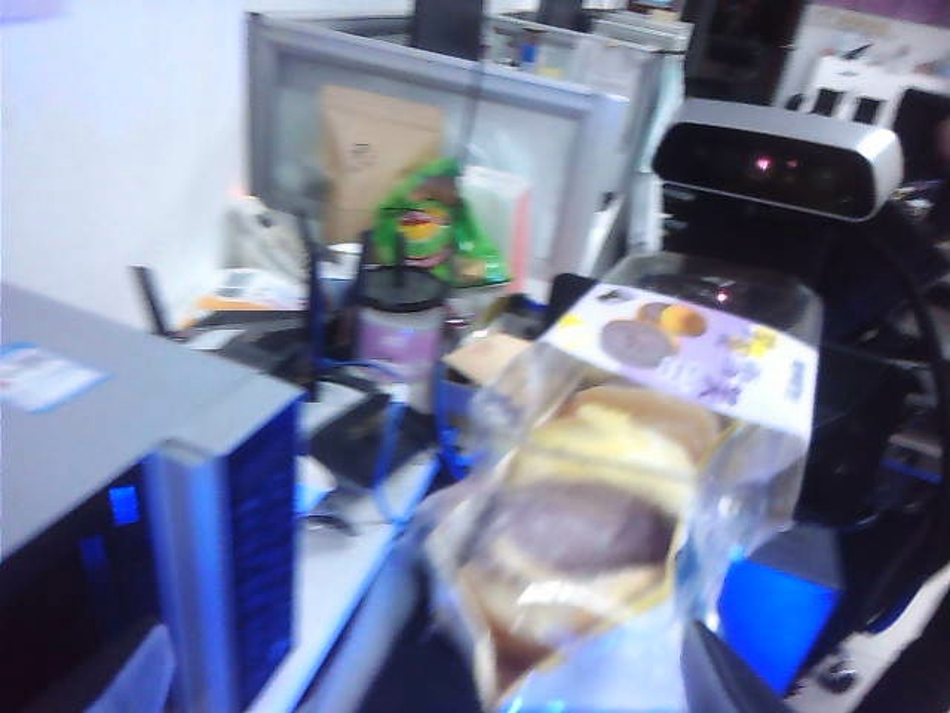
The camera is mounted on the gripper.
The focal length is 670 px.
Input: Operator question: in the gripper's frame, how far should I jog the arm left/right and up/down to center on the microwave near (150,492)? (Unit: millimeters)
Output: Left 169 mm; down 153 mm
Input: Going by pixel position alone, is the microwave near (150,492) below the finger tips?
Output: No
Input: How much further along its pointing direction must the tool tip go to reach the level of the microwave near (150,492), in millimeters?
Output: 209 mm
